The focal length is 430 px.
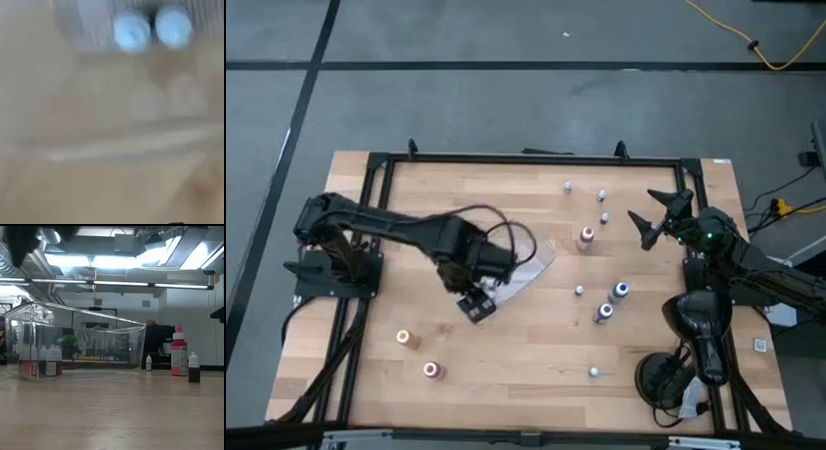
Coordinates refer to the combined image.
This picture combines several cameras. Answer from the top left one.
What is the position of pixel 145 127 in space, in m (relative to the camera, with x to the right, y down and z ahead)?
(0.021, 0.010, 0.280)

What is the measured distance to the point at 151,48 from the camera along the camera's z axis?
0.861ft

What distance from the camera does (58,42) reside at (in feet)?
0.886

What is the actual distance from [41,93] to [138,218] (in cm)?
10.5

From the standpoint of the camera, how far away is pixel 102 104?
0.915ft

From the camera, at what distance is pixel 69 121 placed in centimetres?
28.6

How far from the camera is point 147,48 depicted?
26.3 cm

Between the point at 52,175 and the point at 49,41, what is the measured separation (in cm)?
8.8

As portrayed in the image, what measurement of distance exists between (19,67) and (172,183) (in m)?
0.118

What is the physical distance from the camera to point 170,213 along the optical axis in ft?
0.983

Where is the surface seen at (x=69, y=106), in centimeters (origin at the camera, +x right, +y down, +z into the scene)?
(-2.4, -0.3, 28.3)

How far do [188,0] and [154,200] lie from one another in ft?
0.439

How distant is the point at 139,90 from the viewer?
0.272 meters

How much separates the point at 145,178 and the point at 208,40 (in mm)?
101

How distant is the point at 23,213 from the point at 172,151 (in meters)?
0.113

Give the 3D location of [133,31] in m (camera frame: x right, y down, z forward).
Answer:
(0.013, -0.045, 0.253)

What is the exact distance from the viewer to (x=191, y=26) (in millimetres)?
250

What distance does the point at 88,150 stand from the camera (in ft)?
0.954
